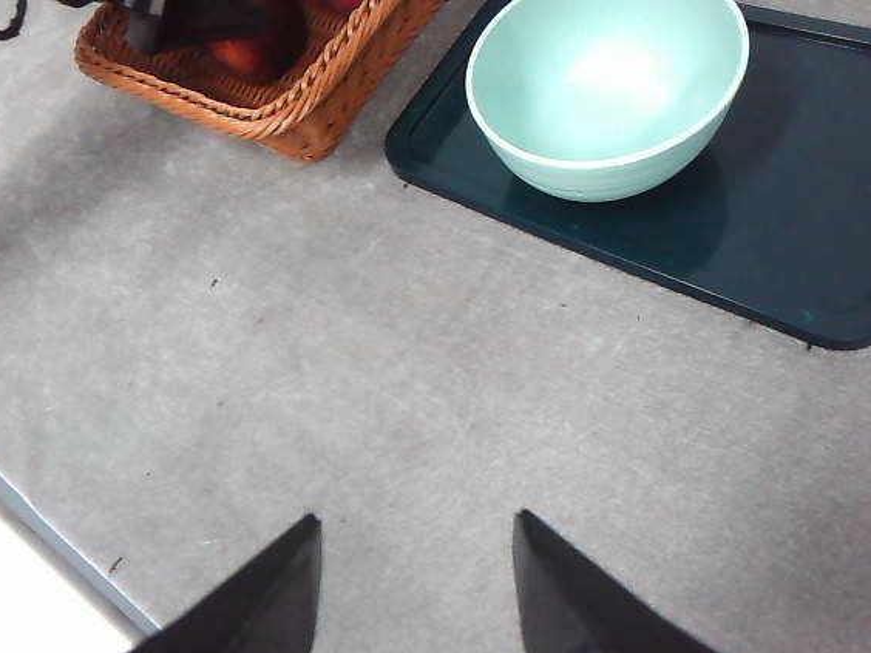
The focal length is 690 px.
For the fingertips to be even with the teal bowl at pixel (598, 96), the arm must advance 29 centimetres.
The planar move that aligns the end effector with the dark tray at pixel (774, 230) is 16 centimetres to the right and 2 centimetres up.
Relative to the camera, the dark tray sits at a depth of 31 centimetres.
